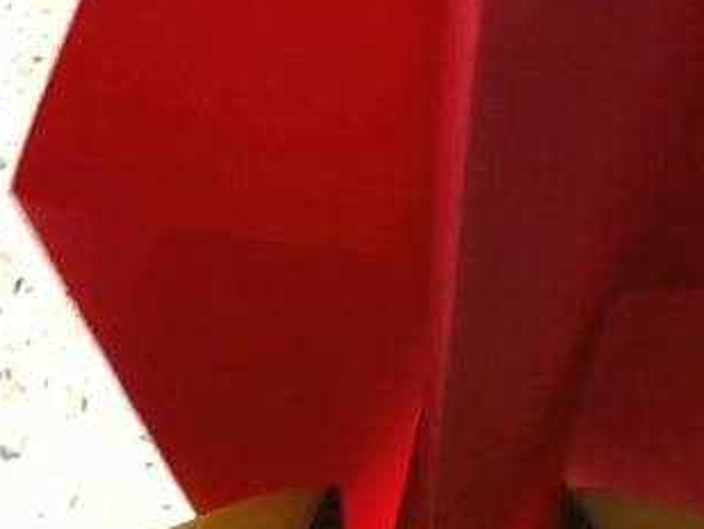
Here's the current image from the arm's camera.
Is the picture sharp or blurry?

It is somewhat blurry, with soft edges on the nearest parts.

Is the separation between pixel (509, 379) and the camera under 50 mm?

no

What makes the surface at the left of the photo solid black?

It isn't black; it's pale with dark speckles.

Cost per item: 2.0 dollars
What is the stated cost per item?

The stated cost is 2.0 dollars per item.

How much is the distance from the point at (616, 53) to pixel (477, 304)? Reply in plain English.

The estimated distance from pixel (477, 304) to the point at (616, 53) is 24 mm.

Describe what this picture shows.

A close-up of a plain red object with flat, angled faces over a pale speckled surface, with yellowish gripper tips at the bottom edge.

